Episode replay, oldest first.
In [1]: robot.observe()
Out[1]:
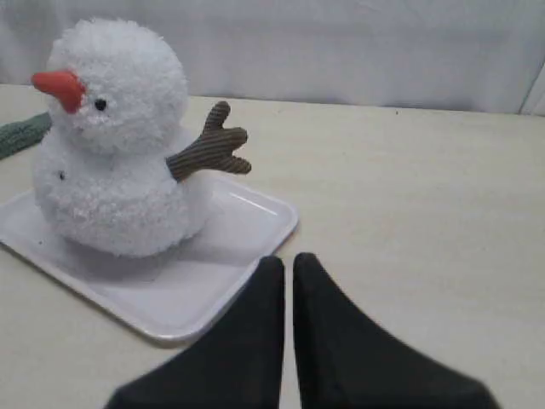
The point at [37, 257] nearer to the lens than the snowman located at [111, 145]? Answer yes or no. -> no
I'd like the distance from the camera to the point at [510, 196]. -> 19.3 inches
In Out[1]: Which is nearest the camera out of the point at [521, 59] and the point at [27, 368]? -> the point at [27, 368]
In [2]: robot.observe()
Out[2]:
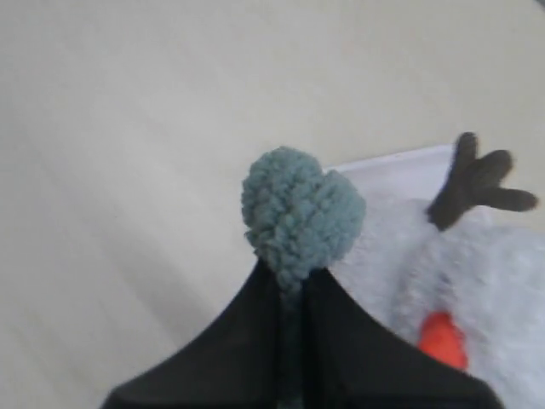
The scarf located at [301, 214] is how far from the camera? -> 4.2 inches
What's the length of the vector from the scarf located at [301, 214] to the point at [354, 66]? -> 13.0 inches
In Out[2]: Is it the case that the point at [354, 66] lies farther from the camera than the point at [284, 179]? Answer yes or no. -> yes
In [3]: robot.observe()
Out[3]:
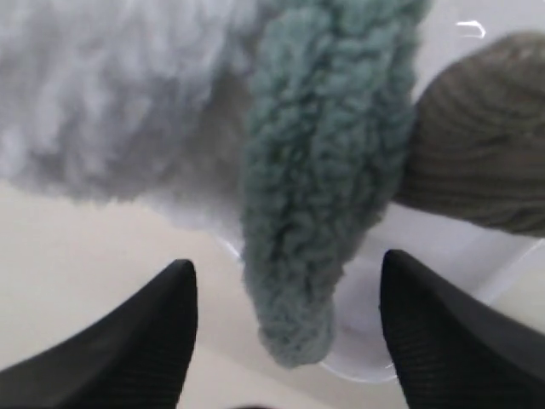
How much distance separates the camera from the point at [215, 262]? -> 8.9 inches
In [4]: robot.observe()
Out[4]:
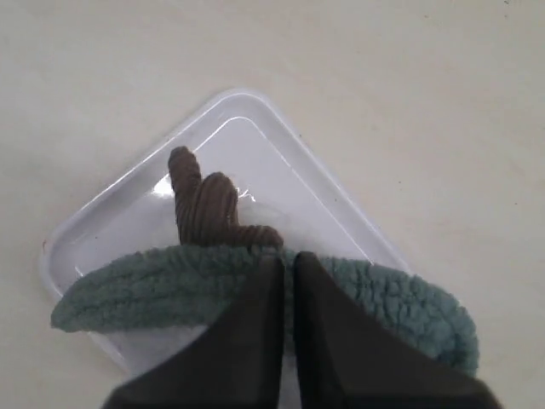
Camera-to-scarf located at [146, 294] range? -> 6.6 inches
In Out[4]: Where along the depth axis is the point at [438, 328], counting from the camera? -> 6.2 inches
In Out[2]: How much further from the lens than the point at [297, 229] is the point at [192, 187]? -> 10.0 inches
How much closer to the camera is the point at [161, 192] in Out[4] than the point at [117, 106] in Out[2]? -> 2.8 inches
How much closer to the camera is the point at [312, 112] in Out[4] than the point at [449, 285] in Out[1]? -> 1.9 inches
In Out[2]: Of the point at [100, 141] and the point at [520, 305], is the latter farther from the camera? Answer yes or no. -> no
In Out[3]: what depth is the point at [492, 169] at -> 3.0 inches
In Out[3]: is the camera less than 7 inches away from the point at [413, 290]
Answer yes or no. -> yes
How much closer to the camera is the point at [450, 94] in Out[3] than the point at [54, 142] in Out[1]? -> 10.2 inches
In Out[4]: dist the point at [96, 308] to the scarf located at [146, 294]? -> 1.3 inches
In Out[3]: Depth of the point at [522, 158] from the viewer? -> 2.9 inches
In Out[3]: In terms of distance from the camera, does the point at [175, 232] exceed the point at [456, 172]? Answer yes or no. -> yes
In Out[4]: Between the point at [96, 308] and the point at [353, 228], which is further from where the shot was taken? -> the point at [353, 228]
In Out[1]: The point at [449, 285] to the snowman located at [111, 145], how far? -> 12.0 inches
